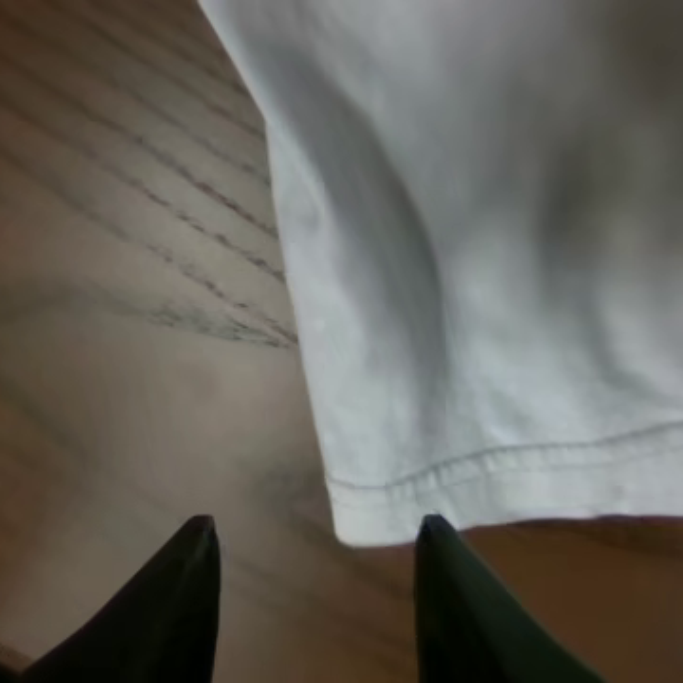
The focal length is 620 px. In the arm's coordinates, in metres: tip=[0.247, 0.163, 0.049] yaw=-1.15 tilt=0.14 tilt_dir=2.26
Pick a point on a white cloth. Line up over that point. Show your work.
White cloth: pixel (604, 183)
Spot straight below the gripper: (354, 371)
Offset right in the picture ≈ 0.048 m
Offset up in the picture ≈ 0.048 m
Picture right, in the arm's axes = (cos(yaw), sin(yaw)) = (cos(-1.15), sin(-1.15)) = (0.408, -0.913)
Picture up, in the arm's axes = (-sin(yaw), cos(yaw)) = (0.913, 0.408)
Move = offset right * picture right + offset up * picture up = 0.048 * (0.408, -0.913) + 0.048 * (0.913, 0.408) = (0.063, -0.024) m
Target = tip + move = (0.247, 0.163) + (0.063, -0.024) = (0.310, 0.139) m
Length of the move = sqrt(0.063^2 + (-0.024)^2) = 0.067 m
Already lined up (within 0.02 m)? 0.067 >= 0.02, so no
